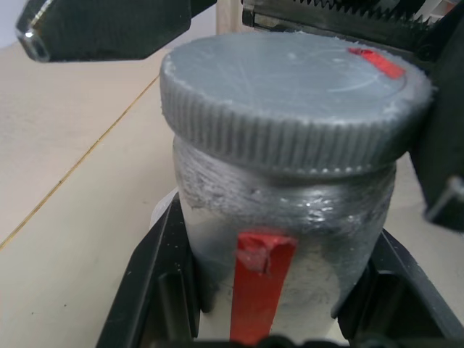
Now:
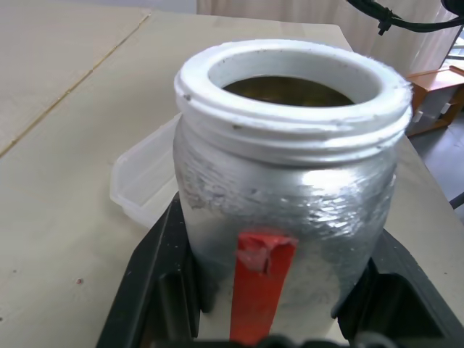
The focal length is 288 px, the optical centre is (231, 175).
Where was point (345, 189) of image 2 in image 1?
moved
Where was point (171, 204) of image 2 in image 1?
on the gripper
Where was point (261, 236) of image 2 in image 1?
on the gripper
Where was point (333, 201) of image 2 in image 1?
moved
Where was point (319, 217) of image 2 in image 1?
moved
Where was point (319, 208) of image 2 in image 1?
moved
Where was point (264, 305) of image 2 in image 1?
on the gripper
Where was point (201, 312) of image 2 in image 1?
on the gripper
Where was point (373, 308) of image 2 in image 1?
on the gripper
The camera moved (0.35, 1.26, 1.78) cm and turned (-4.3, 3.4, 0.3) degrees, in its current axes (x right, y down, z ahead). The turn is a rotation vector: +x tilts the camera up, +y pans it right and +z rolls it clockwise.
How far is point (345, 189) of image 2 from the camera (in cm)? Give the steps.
Match in image 1: it moved, so can't triangulate
Depth ≈ 5.4 cm
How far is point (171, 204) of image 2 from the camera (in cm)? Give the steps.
Match in image 1: it moves with the camera, so can't triangulate
Depth ≈ 7.8 cm
